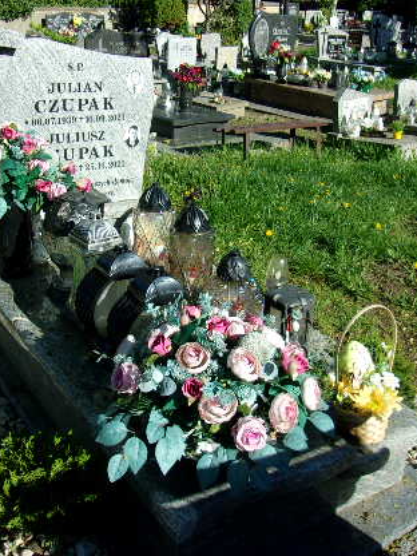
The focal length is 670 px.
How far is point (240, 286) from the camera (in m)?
2.345
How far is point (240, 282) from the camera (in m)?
2.345
